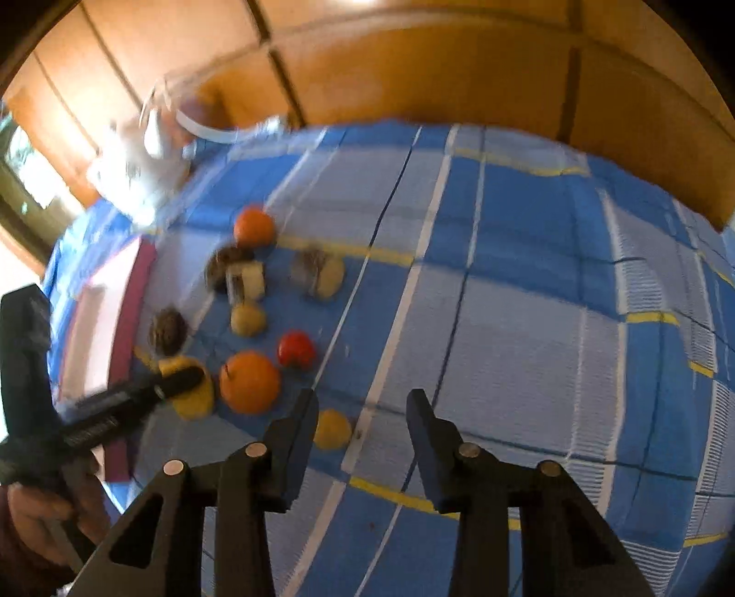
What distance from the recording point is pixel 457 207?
224 millimetres

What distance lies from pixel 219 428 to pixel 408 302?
169 millimetres

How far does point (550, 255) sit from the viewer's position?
0.19m

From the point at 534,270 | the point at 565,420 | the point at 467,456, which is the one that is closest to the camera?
the point at 467,456

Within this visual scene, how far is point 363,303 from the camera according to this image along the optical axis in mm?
204

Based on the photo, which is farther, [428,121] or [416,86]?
[428,121]

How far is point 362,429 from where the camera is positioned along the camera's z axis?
0.17 metres

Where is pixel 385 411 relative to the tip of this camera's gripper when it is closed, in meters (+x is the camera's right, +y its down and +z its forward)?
(0.013, 0.019, 0.039)

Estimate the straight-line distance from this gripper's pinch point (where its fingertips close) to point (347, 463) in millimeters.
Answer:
59

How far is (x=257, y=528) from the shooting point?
0.05 m

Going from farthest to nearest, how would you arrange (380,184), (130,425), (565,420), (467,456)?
(380,184) > (565,420) > (130,425) > (467,456)

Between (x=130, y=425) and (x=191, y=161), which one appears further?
(x=191, y=161)

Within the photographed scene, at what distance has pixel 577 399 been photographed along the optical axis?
141 millimetres

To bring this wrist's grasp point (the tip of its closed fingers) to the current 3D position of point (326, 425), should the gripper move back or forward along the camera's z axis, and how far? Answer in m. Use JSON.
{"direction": "forward", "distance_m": 0.025}

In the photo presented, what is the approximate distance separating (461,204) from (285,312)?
6.96 inches

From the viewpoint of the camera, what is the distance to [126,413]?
104 millimetres

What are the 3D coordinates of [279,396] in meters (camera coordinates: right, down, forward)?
(-0.057, 0.053, 0.186)

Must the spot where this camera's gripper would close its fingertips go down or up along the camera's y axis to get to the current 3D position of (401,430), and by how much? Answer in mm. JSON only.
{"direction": "down", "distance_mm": 30}

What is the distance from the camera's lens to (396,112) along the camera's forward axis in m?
0.31

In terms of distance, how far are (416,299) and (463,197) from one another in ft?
0.38

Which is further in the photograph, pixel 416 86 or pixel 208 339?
pixel 416 86

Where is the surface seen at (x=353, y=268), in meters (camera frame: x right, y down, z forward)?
(-0.006, -0.041, 0.219)

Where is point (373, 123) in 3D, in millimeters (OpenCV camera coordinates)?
(16, -268, 315)

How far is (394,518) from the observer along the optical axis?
0.14 metres

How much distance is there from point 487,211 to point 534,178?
84mm

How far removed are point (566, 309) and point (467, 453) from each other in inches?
6.26

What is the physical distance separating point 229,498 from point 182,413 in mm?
150
